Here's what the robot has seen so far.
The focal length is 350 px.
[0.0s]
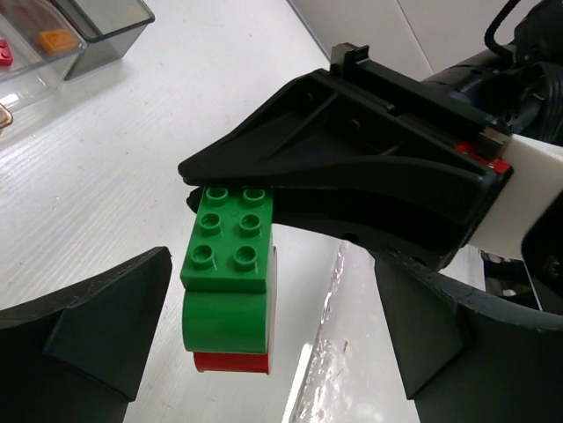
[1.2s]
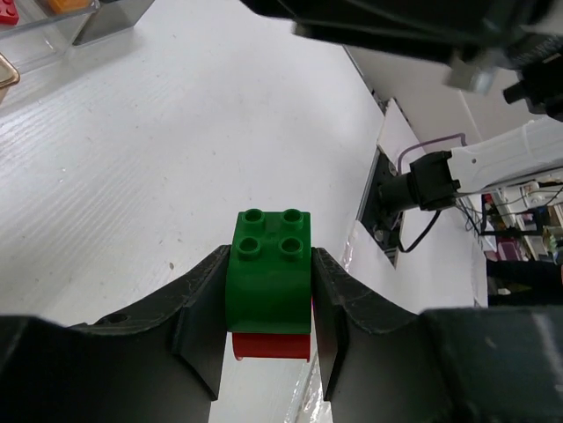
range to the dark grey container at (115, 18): 27.8cm
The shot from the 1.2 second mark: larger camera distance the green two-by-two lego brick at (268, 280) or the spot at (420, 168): The spot at (420, 168)
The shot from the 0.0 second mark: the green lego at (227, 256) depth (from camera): 12.4cm
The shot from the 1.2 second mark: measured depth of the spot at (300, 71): 53.4cm
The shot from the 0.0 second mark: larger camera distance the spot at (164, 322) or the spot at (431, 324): The spot at (164, 322)
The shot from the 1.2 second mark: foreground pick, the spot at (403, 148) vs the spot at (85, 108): The spot at (85, 108)
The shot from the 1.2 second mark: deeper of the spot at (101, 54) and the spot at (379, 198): The spot at (379, 198)
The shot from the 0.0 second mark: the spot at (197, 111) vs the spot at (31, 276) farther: The spot at (197, 111)
